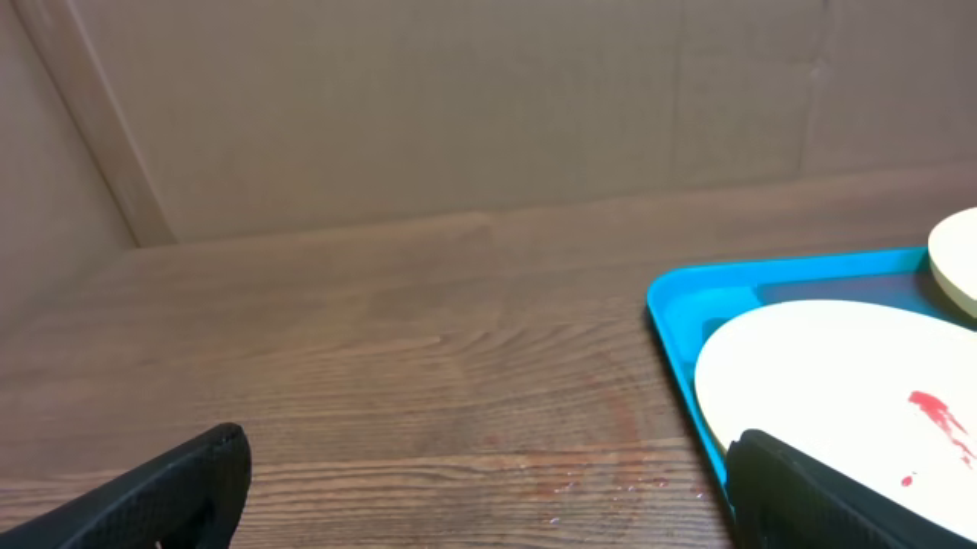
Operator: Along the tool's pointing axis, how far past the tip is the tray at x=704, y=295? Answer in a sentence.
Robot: The forward distance from the fingertips along the gripper's axis to the tray at x=704, y=295 is 287mm.
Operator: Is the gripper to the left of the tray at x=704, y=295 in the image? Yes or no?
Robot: Yes
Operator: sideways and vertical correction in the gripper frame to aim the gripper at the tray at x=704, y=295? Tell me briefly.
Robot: Move 175mm right and 120mm down.
